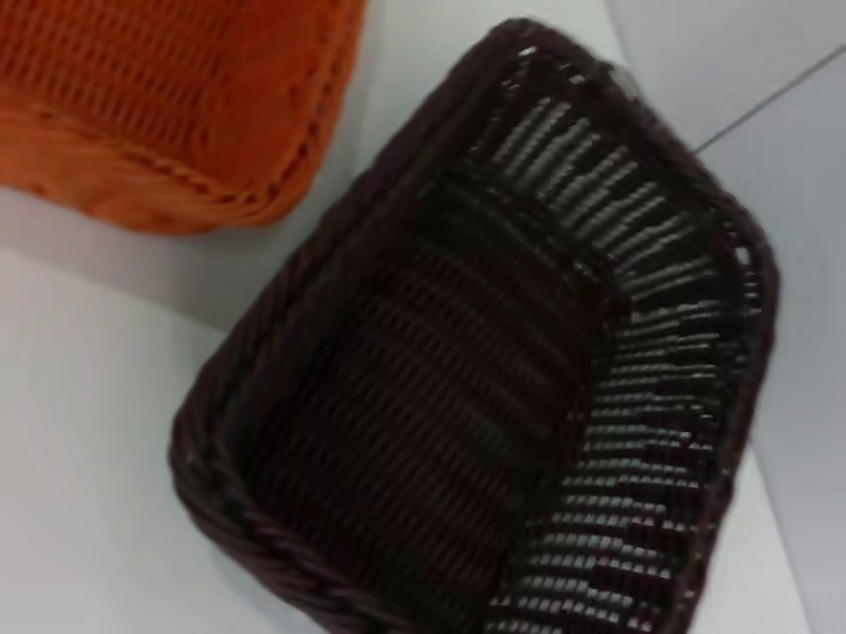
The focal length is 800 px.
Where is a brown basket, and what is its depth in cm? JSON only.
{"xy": [489, 369], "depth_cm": 41.1}
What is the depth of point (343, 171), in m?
0.422
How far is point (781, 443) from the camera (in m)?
0.500
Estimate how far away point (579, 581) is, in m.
0.348
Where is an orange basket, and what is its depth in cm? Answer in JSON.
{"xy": [184, 106], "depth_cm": 37.3}
